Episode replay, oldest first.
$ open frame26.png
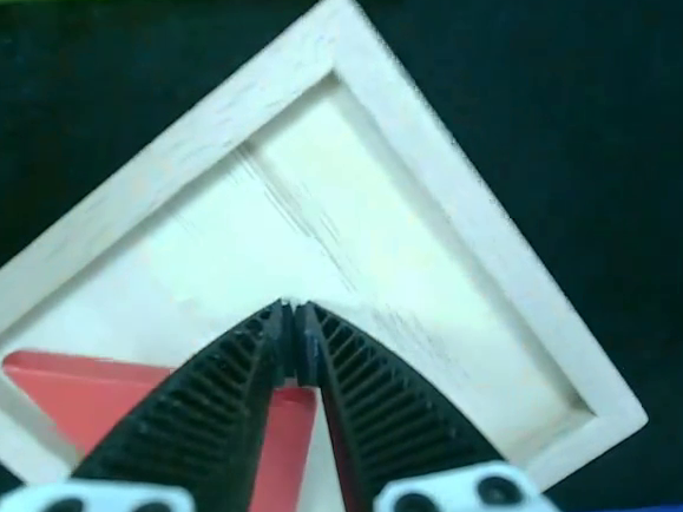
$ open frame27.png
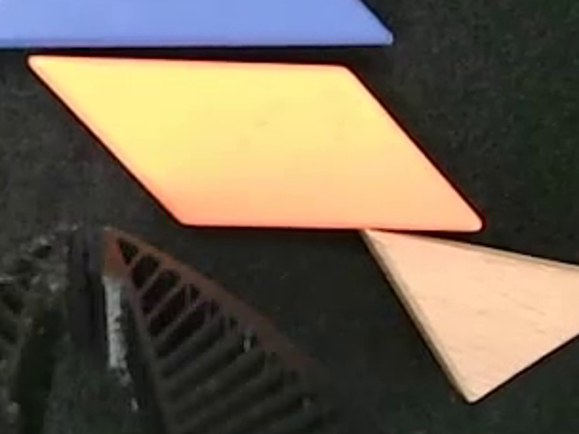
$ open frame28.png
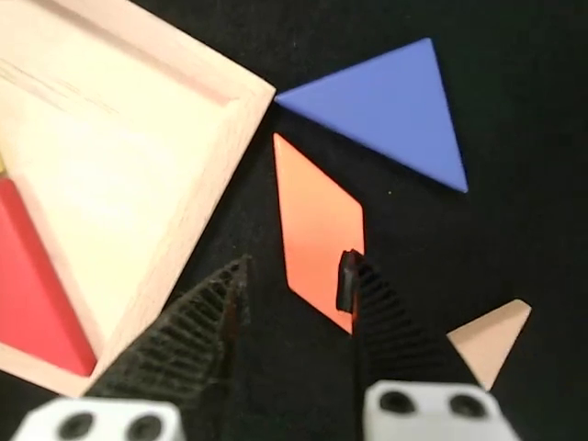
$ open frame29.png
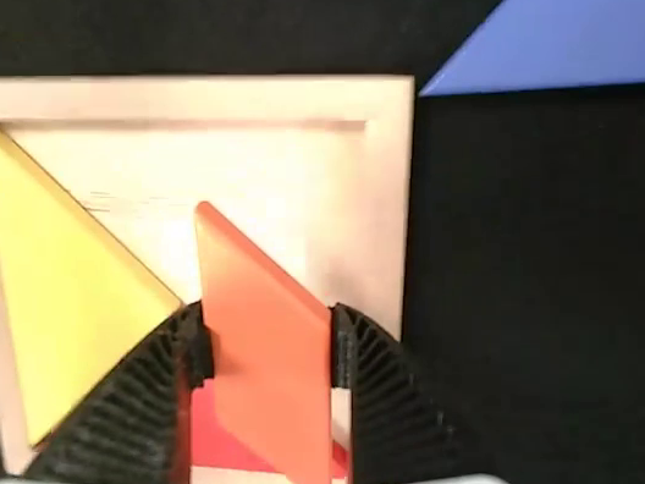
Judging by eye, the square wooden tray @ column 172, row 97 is 139 mm from the camera.
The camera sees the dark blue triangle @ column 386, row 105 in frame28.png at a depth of 125 mm.
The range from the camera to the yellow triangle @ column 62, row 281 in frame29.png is 158 mm.
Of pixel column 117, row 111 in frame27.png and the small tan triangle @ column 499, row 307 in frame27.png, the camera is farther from the small tan triangle @ column 499, row 307 in frame27.png.
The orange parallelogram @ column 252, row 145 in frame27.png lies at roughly 135 mm from the camera.
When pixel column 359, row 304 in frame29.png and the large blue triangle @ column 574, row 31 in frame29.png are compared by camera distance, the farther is pixel column 359, row 304 in frame29.png.
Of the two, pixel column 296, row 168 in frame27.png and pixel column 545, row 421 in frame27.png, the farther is pixel column 545, row 421 in frame27.png.
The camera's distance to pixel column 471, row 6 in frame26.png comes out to 110 mm.
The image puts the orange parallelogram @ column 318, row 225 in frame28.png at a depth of 136 mm.
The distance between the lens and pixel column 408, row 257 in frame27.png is 146 mm.
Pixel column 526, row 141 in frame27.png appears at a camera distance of 153 mm.
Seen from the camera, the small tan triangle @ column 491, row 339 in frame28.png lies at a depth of 145 mm.
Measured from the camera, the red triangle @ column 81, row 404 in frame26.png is 129 mm away.
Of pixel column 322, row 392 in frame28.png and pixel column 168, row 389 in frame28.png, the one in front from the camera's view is pixel column 168, row 389 in frame28.png.
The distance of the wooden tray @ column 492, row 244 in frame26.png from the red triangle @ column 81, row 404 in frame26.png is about 105 mm.
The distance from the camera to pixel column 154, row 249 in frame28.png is 136 mm.
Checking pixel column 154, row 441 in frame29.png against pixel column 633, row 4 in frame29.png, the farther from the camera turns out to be pixel column 633, row 4 in frame29.png.
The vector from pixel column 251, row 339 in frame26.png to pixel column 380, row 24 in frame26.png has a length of 70 mm.
